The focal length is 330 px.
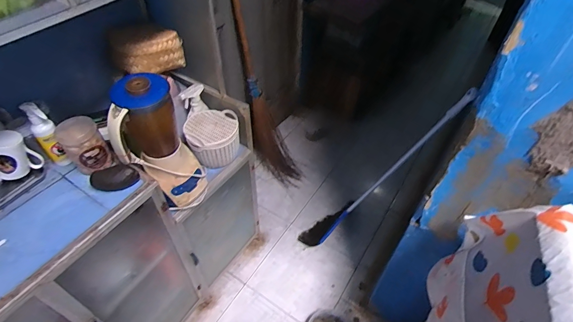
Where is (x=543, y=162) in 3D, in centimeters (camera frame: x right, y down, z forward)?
(48.2, 0.3, 62.0)

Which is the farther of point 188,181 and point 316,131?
point 316,131

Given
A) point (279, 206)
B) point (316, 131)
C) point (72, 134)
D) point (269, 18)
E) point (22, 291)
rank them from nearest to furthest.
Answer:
point (22, 291)
point (72, 134)
point (269, 18)
point (279, 206)
point (316, 131)

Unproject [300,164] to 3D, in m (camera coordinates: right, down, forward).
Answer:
(0.092, 0.024, 2.120)

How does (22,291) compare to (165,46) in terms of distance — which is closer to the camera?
(22,291)

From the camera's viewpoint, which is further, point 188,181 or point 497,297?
point 188,181

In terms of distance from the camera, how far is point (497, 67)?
22.05 inches

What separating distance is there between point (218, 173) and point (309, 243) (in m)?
0.773

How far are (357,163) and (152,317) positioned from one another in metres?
1.321

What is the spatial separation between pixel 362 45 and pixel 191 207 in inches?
61.82

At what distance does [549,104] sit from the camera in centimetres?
55.6

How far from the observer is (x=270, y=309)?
1.510 metres

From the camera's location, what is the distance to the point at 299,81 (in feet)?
7.628

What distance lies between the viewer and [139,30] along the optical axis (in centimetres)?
96.5

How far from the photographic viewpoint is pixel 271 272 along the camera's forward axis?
162.3cm

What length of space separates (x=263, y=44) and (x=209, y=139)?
2.840ft

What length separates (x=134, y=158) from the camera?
36.55 inches

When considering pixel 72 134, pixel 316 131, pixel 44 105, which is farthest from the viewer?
pixel 316 131

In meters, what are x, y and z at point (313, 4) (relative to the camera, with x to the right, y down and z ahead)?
(0.165, -0.947, 1.998)

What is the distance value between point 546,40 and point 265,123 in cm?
142.9

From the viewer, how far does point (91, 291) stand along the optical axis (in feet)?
2.868

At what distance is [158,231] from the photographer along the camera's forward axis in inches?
39.64

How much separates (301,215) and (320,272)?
13.40 inches
